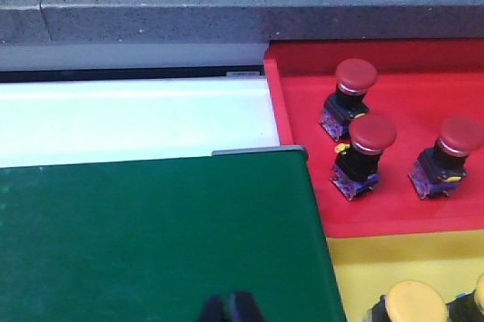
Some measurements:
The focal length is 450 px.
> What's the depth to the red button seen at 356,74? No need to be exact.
408 millimeters
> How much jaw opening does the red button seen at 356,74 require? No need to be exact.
36 millimeters
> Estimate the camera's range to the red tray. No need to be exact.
521 millimeters
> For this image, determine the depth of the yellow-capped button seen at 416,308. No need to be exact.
284 millimeters
